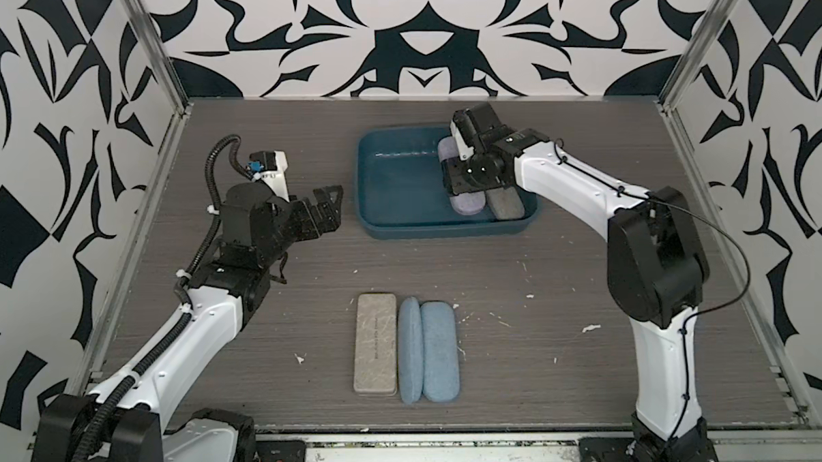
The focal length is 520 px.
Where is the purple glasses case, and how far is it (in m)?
(465, 204), 0.950 m
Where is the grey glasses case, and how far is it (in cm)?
(505, 203), 101.4 cm
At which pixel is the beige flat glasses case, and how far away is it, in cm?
(375, 343), 83.9 cm
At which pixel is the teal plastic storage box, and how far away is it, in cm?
(402, 192), 104.2 cm
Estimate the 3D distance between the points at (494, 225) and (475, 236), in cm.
4.6
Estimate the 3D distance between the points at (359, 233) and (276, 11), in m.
0.50
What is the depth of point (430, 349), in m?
0.83
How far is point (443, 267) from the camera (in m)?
0.97
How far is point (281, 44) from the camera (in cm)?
114.9
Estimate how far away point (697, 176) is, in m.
1.16
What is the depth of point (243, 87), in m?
1.25
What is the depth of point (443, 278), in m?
0.95
